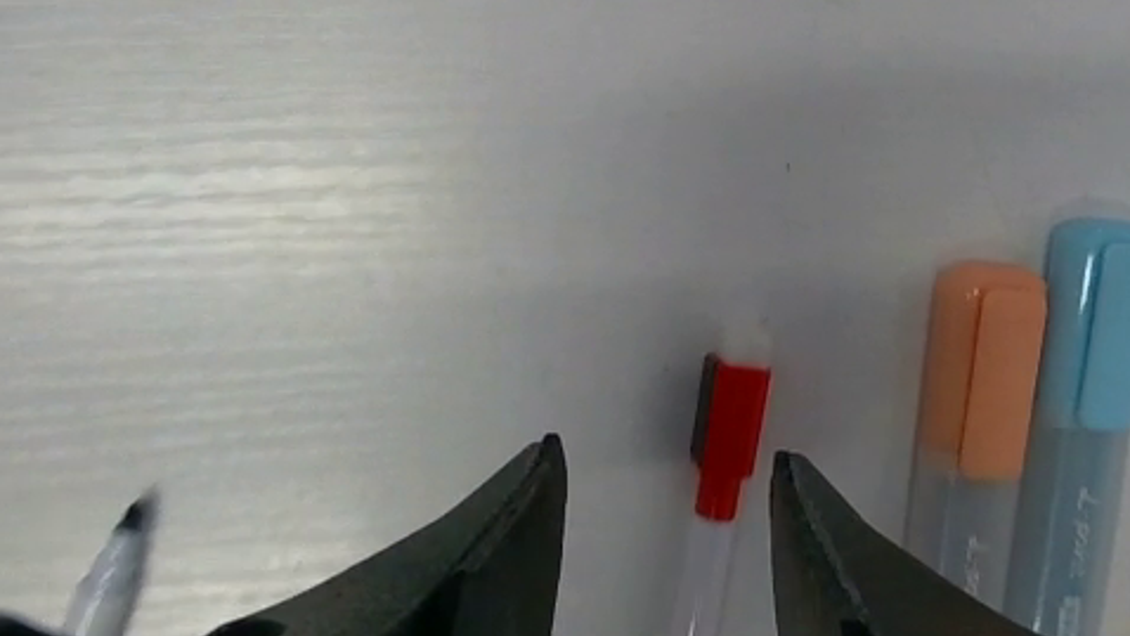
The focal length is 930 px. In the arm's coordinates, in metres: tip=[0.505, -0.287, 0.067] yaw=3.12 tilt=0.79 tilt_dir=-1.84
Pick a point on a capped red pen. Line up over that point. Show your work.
Capped red pen: at (705, 589)
Where the gripper would land: (627, 418)
Offset right in the picture ~ 0.018 m
Offset up in the picture ~ -0.039 m
Picture right, in the arm's axes = (cos(yaw), sin(yaw)) = (cos(3.12), sin(3.12)) = (-1.000, 0.022)
Picture up, in the arm's axes = (-sin(yaw), cos(yaw)) = (-0.022, -1.000)
Move = offset right * picture right + offset up * picture up = 0.018 * (-1.000, 0.022) + (-0.039) * (-0.022, -1.000) = (-0.017, 0.039) m
New position = tip + move = (0.505, -0.287) + (-0.017, 0.039) = (0.488, -0.248) m
Length of the move = sqrt((-0.017)**2 + 0.039**2) = 0.043 m
Lined up to begin with (within 0.02 m)? 0.043 >= 0.02, so no
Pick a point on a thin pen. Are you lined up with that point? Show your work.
Thin pen: at (107, 585)
Where the gripper would land: (627, 418)
Offset right in the picture ~ -0.101 m
Offset up in the picture ~ -0.031 m
Picture right, in the arm's axes = (cos(yaw), sin(yaw)) = (cos(3.12), sin(3.12)) = (-1.000, 0.022)
Picture up, in the arm's axes = (-sin(yaw), cos(yaw)) = (-0.022, -1.000)
Move = offset right * picture right + offset up * picture up = -0.101 * (-1.000, 0.022) + (-0.031) * (-0.022, -1.000) = (0.102, 0.029) m
New position = tip + move = (0.505, -0.287) + (0.102, 0.029) = (0.607, -0.258) m
Length of the move = sqrt(0.102**2 + 0.029**2) = 0.106 m
Lined up (within 0.02 m)? 0.106 >= 0.02, so no
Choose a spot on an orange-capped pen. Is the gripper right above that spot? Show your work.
Orange-capped pen: at (984, 377)
Where the gripper would land: (627, 418)
Offset right in the picture ~ 0.074 m
Offset up in the picture ~ 0.010 m
Picture right, in the arm's axes = (cos(yaw), sin(yaw)) = (cos(3.12), sin(3.12)) = (-1.000, 0.022)
Picture up, in the arm's axes = (-sin(yaw), cos(yaw)) = (-0.022, -1.000)
Move = offset right * picture right + offset up * picture up = 0.074 * (-1.000, 0.022) + 0.010 * (-0.022, -1.000) = (-0.074, -0.008) m
New position = tip + move = (0.505, -0.287) + (-0.074, -0.008) = (0.431, -0.295) m
Length of the move = sqrt((-0.074)**2 + (-0.008)**2) = 0.074 m
Lined up (within 0.02 m)? 0.074 >= 0.02, so no
